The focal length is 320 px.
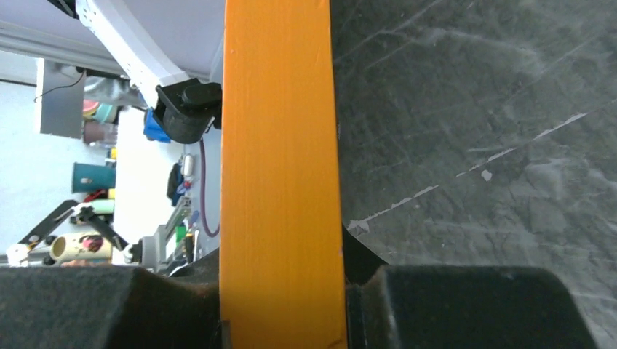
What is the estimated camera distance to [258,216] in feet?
0.24

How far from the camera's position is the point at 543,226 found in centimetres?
18.1

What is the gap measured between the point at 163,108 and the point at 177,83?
0.04 m

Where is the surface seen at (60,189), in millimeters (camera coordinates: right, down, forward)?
(-1809, 117, 2227)

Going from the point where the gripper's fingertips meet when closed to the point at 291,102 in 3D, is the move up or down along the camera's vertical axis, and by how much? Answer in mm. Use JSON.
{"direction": "up", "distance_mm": 36}

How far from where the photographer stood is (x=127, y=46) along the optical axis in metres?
0.44

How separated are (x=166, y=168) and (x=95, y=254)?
0.77 m

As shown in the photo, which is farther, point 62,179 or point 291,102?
point 62,179

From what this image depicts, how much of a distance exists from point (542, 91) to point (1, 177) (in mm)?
2927

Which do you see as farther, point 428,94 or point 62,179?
point 62,179

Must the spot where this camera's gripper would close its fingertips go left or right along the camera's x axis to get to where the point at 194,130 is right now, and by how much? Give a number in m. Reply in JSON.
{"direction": "left", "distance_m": 0.166}

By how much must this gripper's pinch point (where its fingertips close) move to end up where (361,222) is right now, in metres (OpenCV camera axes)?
(0.051, 0.029, 0.154)

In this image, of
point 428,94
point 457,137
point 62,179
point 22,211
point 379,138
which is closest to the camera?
point 457,137

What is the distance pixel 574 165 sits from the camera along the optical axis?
17.1 centimetres

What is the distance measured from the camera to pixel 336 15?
36.4 cm

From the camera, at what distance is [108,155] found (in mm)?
2468

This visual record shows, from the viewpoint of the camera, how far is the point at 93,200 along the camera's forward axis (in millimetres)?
2251

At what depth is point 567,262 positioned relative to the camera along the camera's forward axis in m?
0.17

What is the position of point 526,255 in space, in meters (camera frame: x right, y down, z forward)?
(0.127, 0.049, 0.187)

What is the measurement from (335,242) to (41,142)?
295.4 cm

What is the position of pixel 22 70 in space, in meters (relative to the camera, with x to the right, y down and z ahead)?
(-2.131, -0.751, 2.281)

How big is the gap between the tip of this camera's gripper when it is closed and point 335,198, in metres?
0.07

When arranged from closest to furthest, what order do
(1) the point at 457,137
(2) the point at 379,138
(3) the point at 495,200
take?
(3) the point at 495,200
(1) the point at 457,137
(2) the point at 379,138

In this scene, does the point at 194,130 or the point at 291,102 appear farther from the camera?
the point at 194,130

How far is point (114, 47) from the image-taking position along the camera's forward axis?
1.487ft

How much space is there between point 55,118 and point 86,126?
1.99 metres

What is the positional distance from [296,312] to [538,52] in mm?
211
